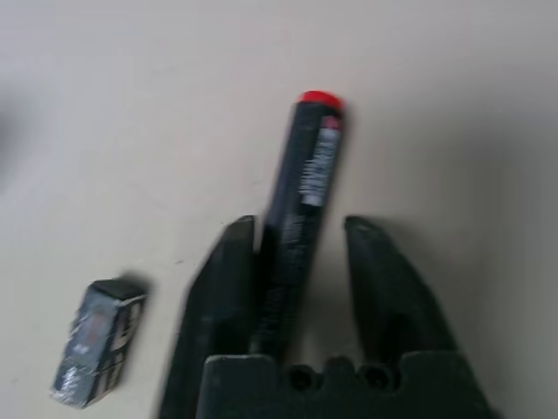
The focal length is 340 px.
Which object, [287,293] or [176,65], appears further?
[176,65]

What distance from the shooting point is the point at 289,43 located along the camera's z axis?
0.440 feet

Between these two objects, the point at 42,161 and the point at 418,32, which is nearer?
the point at 418,32

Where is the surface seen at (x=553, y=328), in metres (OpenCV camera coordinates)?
(0.085, 0.036, 0.103)

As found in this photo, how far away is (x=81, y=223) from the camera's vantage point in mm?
142

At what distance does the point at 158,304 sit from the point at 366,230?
8.2 centimetres

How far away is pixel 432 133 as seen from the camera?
11.9 centimetres

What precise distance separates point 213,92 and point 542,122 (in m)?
0.12

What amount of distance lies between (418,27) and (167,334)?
147 mm

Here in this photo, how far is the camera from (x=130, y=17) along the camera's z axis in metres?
0.15

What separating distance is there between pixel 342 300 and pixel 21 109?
0.17m

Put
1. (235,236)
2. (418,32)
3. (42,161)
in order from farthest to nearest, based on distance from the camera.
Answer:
(42,161) > (418,32) > (235,236)

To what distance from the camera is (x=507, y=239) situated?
0.359 feet

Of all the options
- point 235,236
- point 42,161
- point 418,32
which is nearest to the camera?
point 235,236

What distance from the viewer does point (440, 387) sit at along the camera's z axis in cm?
5.6

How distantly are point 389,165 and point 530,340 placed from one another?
0.227 feet

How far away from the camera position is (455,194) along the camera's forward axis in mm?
115

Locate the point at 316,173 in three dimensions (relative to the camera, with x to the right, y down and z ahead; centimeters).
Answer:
(1.5, -1.2, 11.8)

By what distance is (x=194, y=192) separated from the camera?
0.439ft

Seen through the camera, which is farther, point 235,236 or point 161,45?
point 161,45

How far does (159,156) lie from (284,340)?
0.09m

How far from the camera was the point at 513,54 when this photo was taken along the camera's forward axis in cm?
11.7

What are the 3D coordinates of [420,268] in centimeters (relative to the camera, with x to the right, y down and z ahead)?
(4.9, 2.0, 11.4)
